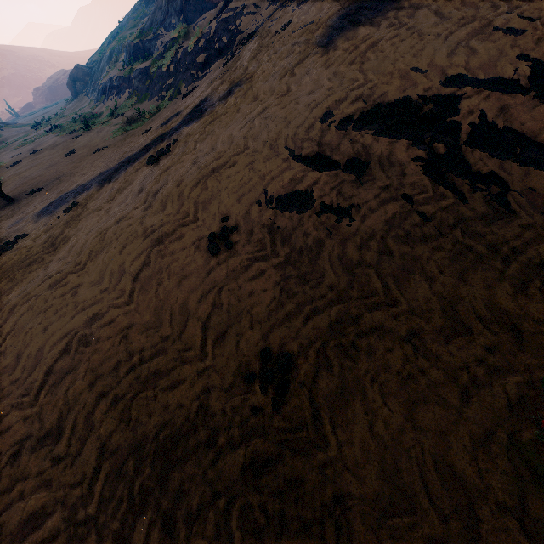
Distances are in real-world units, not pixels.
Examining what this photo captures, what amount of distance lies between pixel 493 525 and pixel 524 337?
1.34m

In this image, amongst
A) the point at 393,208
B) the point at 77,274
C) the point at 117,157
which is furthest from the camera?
the point at 117,157

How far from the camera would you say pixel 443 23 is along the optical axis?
13.1 feet

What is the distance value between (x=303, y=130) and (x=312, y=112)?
0.36 m

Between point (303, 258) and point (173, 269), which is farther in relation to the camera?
point (173, 269)

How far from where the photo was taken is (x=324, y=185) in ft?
11.6

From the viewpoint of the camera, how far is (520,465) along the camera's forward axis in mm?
1694

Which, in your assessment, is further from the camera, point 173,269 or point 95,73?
point 95,73

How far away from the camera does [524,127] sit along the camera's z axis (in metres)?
3.03

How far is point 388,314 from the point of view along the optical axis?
2564 mm

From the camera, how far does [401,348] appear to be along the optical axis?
236cm

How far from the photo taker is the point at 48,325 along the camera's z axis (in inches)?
147

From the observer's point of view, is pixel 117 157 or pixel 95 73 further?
pixel 95 73

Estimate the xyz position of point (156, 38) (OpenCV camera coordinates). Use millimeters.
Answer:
(-8482, -17183, 20031)

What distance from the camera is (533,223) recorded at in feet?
8.82

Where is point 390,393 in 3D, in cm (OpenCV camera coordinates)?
(95, 97, 218)

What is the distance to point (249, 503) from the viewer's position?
76.2 inches

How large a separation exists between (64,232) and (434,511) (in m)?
6.86

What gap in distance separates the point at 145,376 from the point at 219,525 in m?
1.52

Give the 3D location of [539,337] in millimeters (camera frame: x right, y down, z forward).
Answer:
(2083, 507, 2119)

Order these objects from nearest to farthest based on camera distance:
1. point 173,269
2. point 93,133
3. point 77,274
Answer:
point 173,269, point 77,274, point 93,133

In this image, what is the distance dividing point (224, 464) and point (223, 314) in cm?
141

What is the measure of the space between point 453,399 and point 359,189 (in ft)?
7.90
